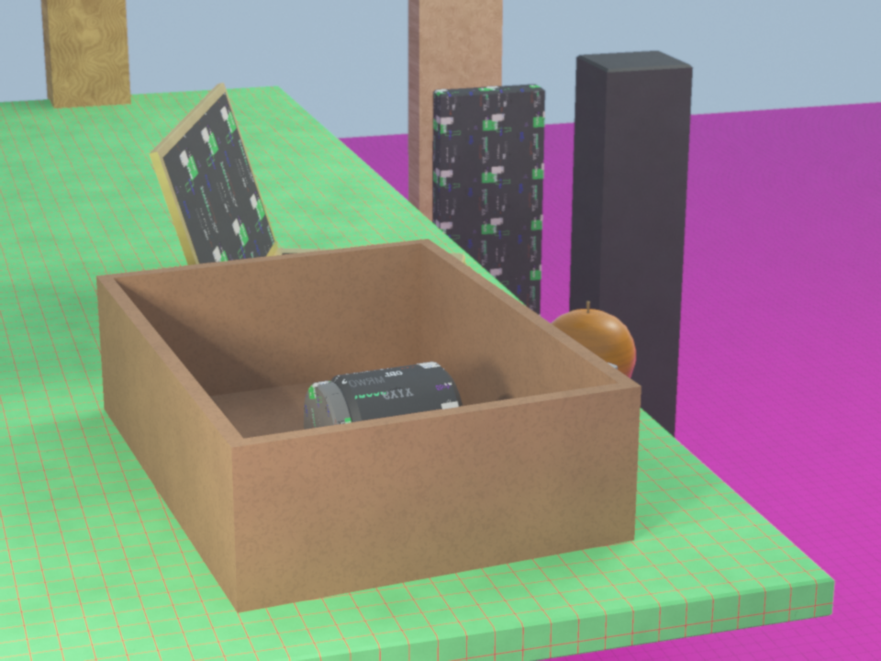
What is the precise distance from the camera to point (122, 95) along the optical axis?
8.998 ft

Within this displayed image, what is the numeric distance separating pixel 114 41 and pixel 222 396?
1238mm

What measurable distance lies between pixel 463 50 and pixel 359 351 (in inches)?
86.51

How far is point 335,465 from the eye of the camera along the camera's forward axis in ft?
4.05

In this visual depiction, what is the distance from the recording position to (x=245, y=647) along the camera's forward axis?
1.20m

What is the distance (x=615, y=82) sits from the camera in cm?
270.8

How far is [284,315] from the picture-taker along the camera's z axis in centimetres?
161.3

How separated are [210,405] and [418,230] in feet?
2.85

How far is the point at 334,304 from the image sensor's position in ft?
5.34

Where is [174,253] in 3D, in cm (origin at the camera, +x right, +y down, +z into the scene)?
(-29.1, -8.4, 202.4)

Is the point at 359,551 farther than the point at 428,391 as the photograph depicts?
No

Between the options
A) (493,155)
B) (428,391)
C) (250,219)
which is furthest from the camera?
(493,155)

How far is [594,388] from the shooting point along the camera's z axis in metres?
1.30

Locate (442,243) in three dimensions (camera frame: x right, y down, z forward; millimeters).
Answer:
(3, -97, 2065)

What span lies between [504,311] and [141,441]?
306mm

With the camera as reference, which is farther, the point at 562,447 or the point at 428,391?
the point at 428,391

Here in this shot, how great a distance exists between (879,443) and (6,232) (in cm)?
203.3

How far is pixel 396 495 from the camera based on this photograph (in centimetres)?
125.8

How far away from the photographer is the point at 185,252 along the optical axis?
1.69 metres

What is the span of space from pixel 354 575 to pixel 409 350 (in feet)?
1.42

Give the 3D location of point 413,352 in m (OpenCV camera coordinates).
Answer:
(-0.024, 0.020, 1.674)

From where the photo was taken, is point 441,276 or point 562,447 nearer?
point 562,447

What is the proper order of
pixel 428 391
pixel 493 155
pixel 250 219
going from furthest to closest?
pixel 493 155, pixel 250 219, pixel 428 391
